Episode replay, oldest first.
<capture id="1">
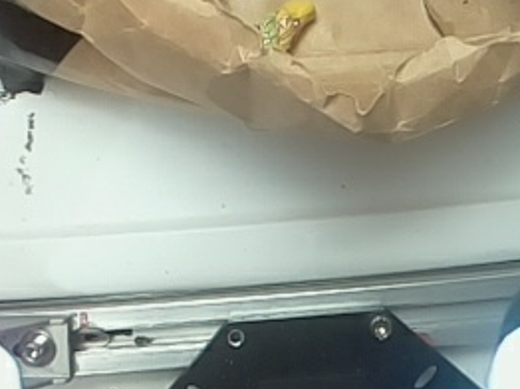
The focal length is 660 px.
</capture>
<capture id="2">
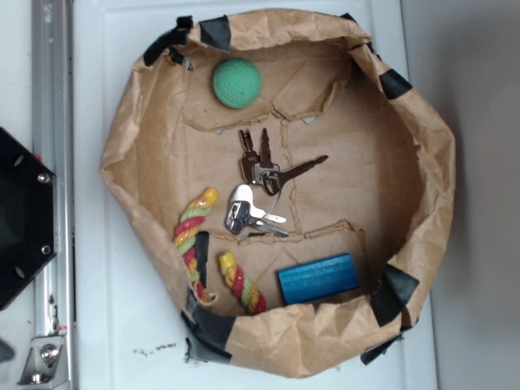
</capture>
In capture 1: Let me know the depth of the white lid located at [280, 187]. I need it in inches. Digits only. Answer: 11.2
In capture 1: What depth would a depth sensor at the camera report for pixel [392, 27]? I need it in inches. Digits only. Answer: 11.1
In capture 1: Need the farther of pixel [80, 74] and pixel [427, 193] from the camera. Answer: pixel [427, 193]
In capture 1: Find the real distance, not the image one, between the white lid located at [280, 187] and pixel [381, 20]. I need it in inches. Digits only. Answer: 3.4
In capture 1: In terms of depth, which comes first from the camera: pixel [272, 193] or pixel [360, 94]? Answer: pixel [360, 94]
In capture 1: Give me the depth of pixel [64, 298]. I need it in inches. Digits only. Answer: 11.2
